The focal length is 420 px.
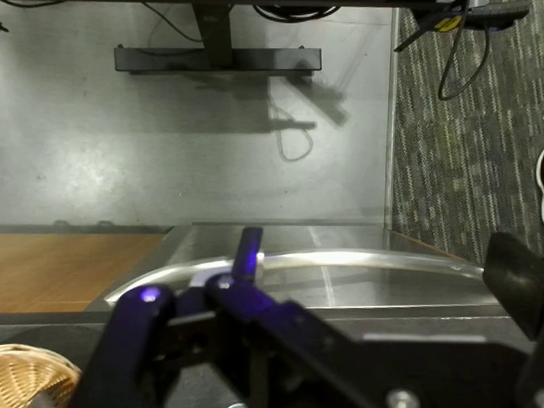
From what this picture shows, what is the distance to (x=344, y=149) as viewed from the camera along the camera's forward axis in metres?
1.368

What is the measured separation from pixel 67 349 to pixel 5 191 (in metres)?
1.070

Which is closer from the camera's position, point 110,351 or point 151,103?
point 110,351

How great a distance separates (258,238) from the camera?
14.7 cm

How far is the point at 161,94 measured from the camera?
51.69 inches

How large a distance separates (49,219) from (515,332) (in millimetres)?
1305

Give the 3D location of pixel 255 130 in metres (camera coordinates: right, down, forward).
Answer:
(-0.051, -0.238, 1.344)

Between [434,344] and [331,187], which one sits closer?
[434,344]

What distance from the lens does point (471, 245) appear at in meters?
1.421

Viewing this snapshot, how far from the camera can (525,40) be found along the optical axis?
1.401 meters

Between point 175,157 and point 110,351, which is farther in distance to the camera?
point 175,157

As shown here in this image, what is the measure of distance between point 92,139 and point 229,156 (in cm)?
41.5

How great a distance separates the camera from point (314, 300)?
19.88 inches

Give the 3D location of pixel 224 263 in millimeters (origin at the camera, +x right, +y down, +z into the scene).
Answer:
(-61, 78, 544)

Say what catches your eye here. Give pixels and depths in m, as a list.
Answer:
- dishwasher handle (357, 259): 0.555 m
- wicker basket (7, 370): 0.429 m

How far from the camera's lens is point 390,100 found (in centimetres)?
136.6

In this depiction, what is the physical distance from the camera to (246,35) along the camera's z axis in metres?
1.314

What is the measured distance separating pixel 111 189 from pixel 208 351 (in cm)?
131.2
